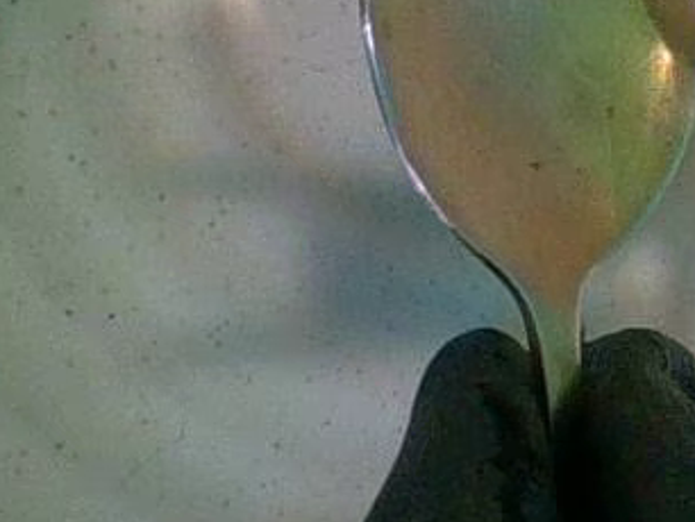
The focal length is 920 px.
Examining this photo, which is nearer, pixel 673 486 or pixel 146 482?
pixel 673 486

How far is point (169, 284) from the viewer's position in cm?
11.0

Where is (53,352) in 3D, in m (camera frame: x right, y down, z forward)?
(-0.032, 0.010, 0.106)

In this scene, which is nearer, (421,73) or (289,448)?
(421,73)

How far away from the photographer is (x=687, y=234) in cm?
11.6

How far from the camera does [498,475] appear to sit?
0.223 feet

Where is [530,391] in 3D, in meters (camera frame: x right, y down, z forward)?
(0.017, 0.012, 0.086)

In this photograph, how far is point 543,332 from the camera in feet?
0.312

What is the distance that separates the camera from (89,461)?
108 mm

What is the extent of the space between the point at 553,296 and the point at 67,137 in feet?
0.180

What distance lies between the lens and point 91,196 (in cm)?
10.6

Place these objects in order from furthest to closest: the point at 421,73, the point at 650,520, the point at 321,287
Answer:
1. the point at 321,287
2. the point at 421,73
3. the point at 650,520

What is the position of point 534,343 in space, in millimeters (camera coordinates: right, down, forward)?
(20, 9, 96)

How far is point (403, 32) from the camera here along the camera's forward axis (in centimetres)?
9.2

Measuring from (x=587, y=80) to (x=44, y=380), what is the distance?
6.7 cm

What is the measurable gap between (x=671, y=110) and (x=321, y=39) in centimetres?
4.0

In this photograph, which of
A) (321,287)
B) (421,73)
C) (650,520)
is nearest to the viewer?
(650,520)

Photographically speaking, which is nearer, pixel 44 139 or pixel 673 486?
pixel 673 486

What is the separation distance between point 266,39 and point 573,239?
0.041 metres

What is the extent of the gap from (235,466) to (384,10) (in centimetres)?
5.6

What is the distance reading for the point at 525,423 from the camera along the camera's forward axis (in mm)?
77

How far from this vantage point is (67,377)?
107 mm
